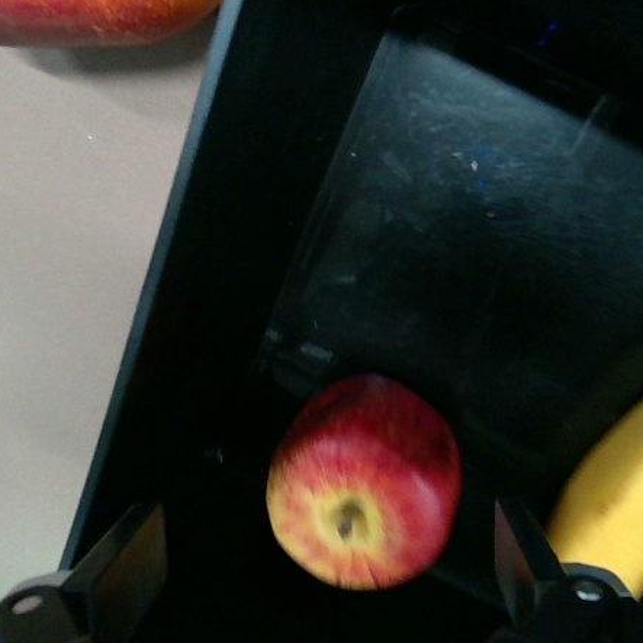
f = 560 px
> 4 in of clearance, enough for the small red apple located at <366, 465>? True or false?
true
> Range to the small red apple located at <366, 465>?
7.4 in
